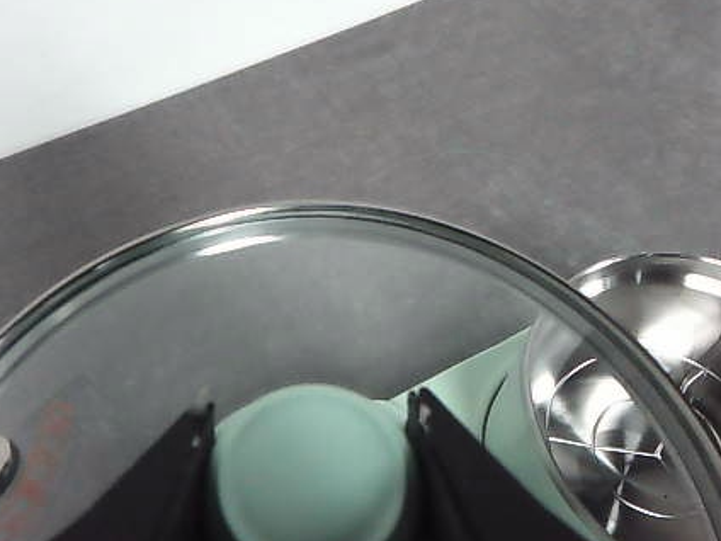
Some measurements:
[request] For my depth test, please say which of pixel column 448, row 313 and pixel column 706, row 448 is the farther object.
[reply] Pixel column 448, row 313, by depth.
[request] Could you check if the small steamer @ column 681, row 422 is closer to the camera than 0.069 m?
[reply] No.
[request] need distance pixel column 706, row 448 to the small steamer @ column 681, row 422
I need it in meters.
[reply] Looks like 0.006 m.
[request] I need to know: is pixel column 230, row 225 nearer the camera than pixel column 390, row 157 is?
[reply] Yes.
[request] Depth of pixel column 237, row 354 from the viewer in meters?
[reply] Approximately 0.185 m.
[request] Which object has the greater depth, pixel column 675, row 259 or pixel column 121, row 324?
[reply] That would be pixel column 675, row 259.
[request] For the log: distance between pixel column 121, row 324 and pixel column 230, row 225 in meters?
[reply] Just about 0.033 m.
